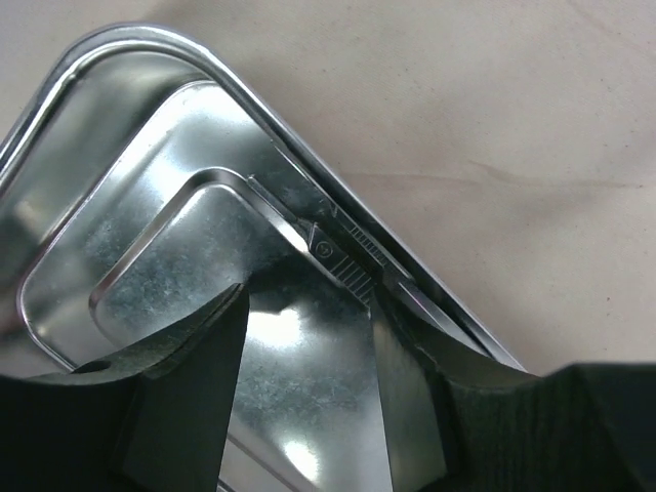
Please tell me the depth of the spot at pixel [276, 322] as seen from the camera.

16.0 cm.

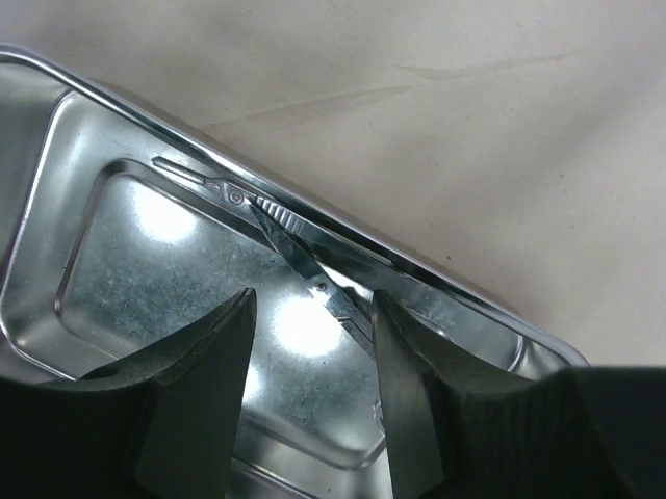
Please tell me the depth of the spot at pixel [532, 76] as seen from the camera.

14.4 cm.

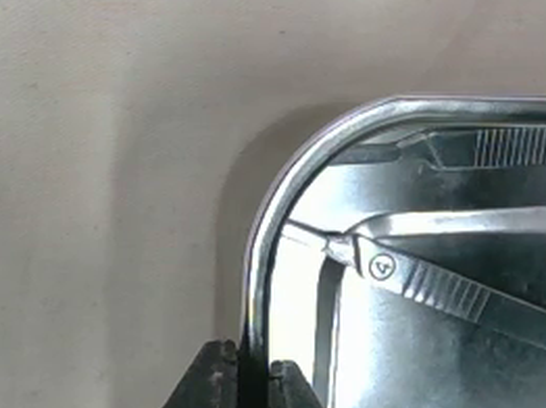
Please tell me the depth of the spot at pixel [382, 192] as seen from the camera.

18.3 cm.

